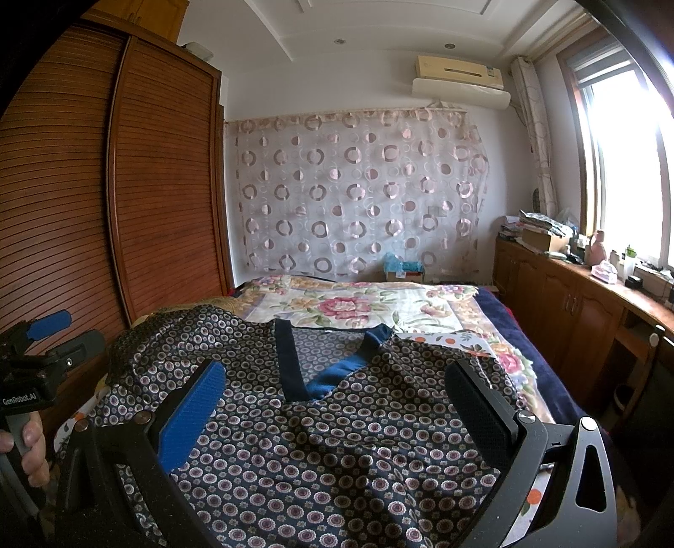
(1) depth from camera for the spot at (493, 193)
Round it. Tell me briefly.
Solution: Depth: 1.8 m.
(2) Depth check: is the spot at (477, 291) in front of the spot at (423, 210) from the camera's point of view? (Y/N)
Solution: Y
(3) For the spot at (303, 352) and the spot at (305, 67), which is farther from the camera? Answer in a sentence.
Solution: The farther one is the spot at (305, 67).
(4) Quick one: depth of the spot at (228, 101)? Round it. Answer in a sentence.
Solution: I'd say 1.9 m.
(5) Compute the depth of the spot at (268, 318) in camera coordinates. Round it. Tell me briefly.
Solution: 1.1 m or so.
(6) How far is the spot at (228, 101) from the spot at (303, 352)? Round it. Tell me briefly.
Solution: approx 2.6 m
